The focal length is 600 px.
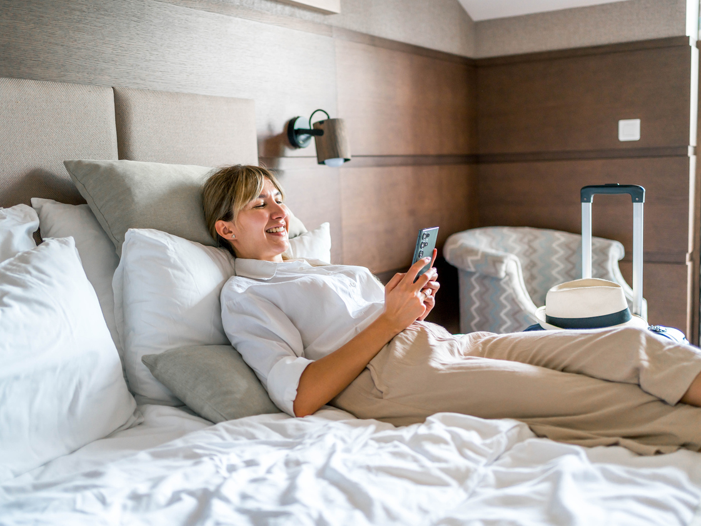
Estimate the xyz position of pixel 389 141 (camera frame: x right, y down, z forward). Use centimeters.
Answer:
(20, -61, 301)

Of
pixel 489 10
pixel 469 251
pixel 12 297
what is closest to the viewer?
pixel 12 297

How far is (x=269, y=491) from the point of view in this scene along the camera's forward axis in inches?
36.7

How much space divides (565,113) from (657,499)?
9.66ft

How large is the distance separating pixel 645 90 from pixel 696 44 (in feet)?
1.13

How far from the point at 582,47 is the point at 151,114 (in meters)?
2.54

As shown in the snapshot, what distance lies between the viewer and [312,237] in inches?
79.5

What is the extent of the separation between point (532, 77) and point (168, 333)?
9.31 feet

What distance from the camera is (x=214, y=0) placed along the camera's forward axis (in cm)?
212

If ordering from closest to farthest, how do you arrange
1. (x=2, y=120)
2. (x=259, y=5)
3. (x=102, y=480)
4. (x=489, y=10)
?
(x=102, y=480) → (x=2, y=120) → (x=259, y=5) → (x=489, y=10)

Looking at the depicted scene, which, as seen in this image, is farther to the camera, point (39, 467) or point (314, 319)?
point (314, 319)

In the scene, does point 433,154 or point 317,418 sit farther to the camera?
point 433,154

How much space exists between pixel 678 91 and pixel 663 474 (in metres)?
2.76

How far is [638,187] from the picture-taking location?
6.29ft

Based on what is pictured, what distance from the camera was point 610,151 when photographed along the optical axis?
3320mm

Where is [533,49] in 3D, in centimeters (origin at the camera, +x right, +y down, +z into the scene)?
(106, -123, 347)

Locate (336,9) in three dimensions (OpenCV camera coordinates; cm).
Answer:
(-6, -109, 259)

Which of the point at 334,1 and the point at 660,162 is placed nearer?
the point at 334,1

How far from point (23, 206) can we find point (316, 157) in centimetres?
133

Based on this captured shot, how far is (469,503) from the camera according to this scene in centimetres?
88

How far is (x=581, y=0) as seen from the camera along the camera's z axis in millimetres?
3279

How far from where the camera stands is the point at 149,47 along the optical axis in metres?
1.89

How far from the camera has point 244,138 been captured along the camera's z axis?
6.88 ft
